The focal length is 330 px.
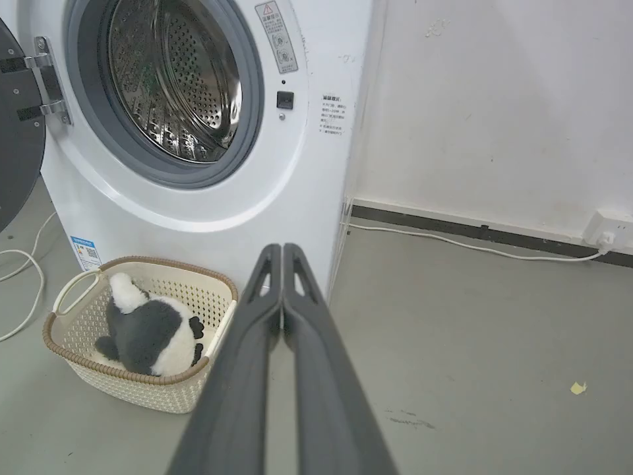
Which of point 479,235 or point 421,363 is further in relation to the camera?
point 479,235

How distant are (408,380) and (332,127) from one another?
50.4 centimetres

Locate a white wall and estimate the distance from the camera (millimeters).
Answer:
(514,99), 835 millimeters

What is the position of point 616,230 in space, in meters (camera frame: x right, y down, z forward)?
(0.788, -0.018, 0.925)

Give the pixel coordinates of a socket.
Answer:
(608, 228)

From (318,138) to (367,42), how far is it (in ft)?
0.397

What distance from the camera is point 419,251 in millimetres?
1001

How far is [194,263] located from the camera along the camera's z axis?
623 millimetres

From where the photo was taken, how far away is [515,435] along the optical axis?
0.591m

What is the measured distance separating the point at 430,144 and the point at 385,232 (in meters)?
0.290

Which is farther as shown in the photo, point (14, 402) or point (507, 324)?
point (507, 324)

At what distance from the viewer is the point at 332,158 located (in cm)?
44.1

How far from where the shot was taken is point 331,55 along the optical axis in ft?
1.220

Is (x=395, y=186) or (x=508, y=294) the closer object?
(x=508, y=294)

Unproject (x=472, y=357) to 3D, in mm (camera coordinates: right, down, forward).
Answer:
(321, 250, 716)

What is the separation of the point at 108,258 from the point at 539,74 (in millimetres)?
1076

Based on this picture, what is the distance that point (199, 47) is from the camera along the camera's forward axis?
75.1cm

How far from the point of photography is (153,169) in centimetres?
54.7

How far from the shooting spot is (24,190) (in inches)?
19.30
